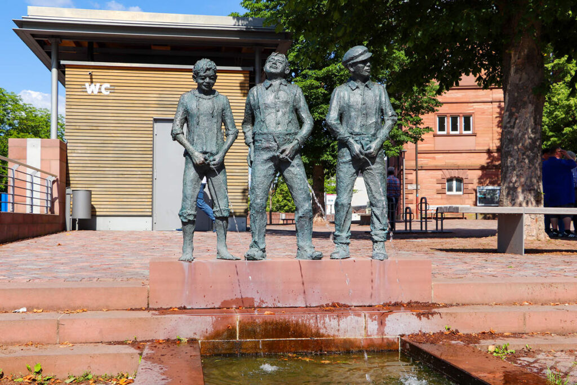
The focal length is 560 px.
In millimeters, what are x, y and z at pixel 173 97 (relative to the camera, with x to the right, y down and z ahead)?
(-3727, -3062, 18109)

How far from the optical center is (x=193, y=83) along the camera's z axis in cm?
1803

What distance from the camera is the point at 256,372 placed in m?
4.58

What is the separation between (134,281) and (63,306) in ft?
2.61

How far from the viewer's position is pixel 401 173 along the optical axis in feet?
139

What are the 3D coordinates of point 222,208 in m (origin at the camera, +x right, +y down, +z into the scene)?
(-0.74, 0.18, 6.23)

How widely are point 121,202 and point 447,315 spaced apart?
14.1 m

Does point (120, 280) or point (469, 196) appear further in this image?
point (469, 196)

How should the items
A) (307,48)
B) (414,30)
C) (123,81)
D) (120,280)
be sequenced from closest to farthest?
(120,280) < (414,30) < (307,48) < (123,81)

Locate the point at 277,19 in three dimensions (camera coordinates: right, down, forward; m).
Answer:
(-0.29, -4.53, 14.65)

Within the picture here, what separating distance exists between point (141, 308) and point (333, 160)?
20.8 m

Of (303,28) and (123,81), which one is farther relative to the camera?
(123,81)

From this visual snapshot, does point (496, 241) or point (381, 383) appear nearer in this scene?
point (381, 383)

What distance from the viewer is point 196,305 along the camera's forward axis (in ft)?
18.7

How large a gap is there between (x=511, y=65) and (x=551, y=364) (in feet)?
31.6

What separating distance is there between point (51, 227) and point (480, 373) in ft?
46.4

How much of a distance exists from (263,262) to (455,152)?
36000mm

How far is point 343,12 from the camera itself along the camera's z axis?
13.2 m

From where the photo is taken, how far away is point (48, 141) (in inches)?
647

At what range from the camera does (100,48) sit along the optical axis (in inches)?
733

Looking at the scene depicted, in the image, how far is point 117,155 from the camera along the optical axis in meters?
17.9

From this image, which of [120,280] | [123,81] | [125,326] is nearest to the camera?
[125,326]

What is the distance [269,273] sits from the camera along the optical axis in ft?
19.2
